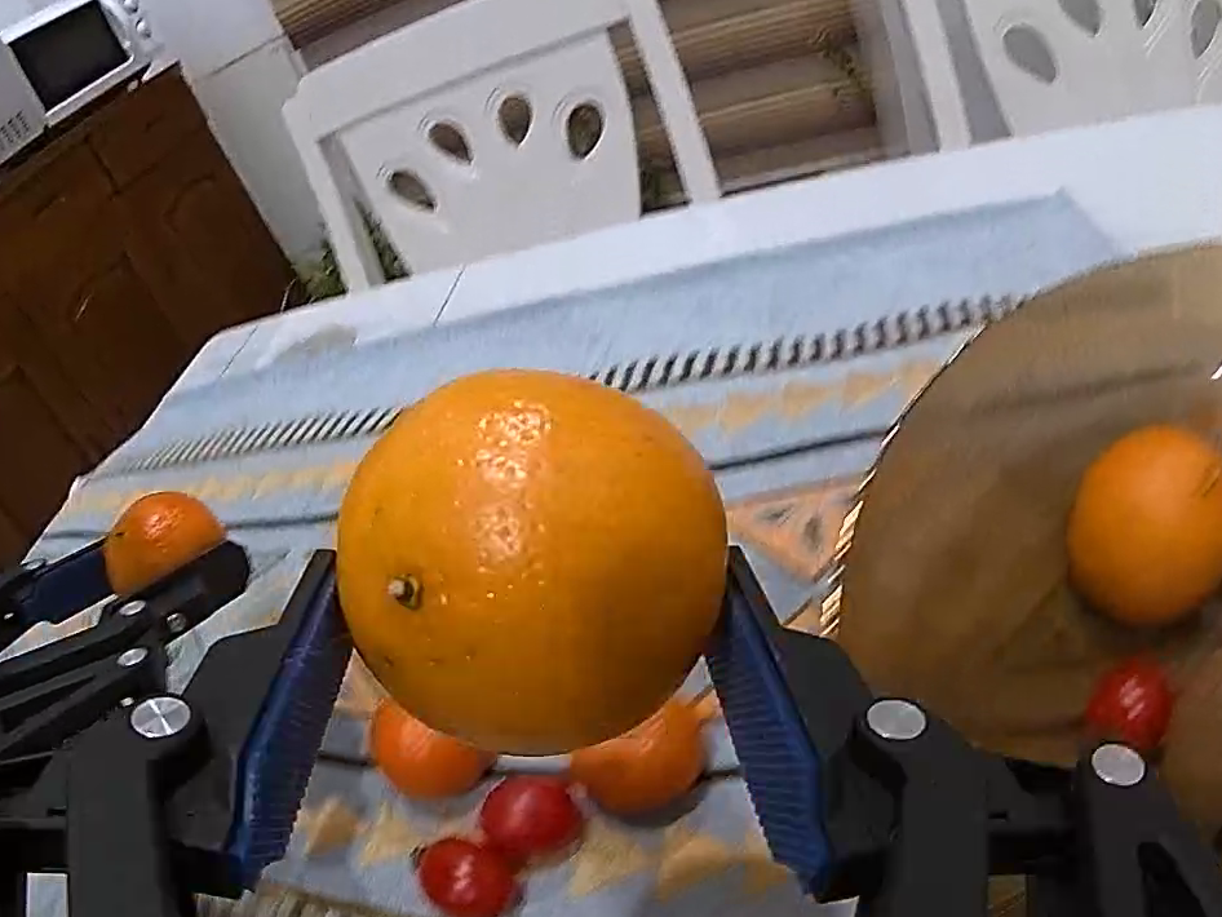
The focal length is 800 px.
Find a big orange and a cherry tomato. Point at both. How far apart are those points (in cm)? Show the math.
Big orange: at (528, 534), depth ≈ 8.9 cm
Cherry tomato: at (464, 877), depth ≈ 20.3 cm
Difference in the image plane ≈ 13.5 cm
Depth difference = 20.3 - 8.9 = 11.4 cm
Total distance = √(difference in the image plane² + depth difference²) = √(13.5² + 11.4²) = 17.7 cm
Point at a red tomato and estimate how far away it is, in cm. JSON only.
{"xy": [528, 814], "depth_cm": 21.4}
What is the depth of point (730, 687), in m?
0.099
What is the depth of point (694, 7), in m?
1.560
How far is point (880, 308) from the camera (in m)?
0.365
